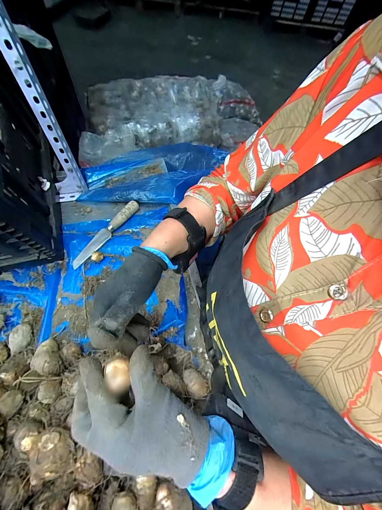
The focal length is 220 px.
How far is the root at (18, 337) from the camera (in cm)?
40.9
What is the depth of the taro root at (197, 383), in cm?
39.2
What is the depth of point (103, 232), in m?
0.512
